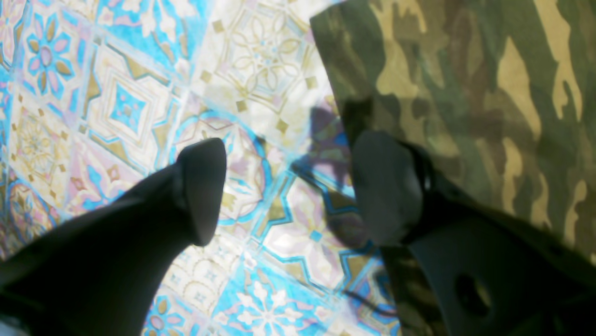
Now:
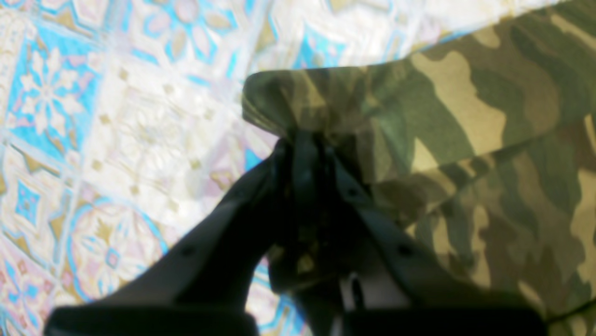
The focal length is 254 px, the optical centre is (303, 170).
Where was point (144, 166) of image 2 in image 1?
[256, 82]
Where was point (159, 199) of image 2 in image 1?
[267, 118]
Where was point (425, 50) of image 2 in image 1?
out of view
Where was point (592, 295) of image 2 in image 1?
out of view
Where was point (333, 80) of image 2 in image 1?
out of view
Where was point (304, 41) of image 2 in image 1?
out of view
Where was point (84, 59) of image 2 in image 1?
out of view
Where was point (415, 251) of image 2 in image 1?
on the gripper
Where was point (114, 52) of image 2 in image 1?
out of view
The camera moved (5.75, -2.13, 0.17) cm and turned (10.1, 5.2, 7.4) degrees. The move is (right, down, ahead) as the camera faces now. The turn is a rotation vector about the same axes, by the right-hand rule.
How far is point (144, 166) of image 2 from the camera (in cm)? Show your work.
In image 1: (256, 82)
Lens distortion: small
With the camera's turn undone = (256, 82) rotated by (-10.1, -5.2, -7.4) degrees = (226, 136)
Disparity in x = 226 - 144 = 82 px
Pixels from centre = 226 - 303 = -77 px
Depth = (focal length * move right - pixels from centre * move ahead) / disparity = (254 * 5.75 - (-77) * 0.17) / 82 = (1460.5 - (-13.09)) / 82 = 1473.59 / 82 = 18.0 cm
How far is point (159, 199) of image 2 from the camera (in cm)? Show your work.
In image 1: (267, 118)
Lens distortion: small
With the camera's turn undone = (267, 118) rotated by (-10.1, -5.2, -7.4) degrees = (240, 169)
Disparity in x = 240 - 159 = 81 px
Pixels from centre = 240 - 303 = -63 px
Depth = (focal length * move right - pixels from centre * move ahead) / disparity = (254 * 5.75 - (-63) * 0.17) / 81 = (1460.5 - (-10.71)) / 81 = 1471.21 / 81 = 18.2 cm
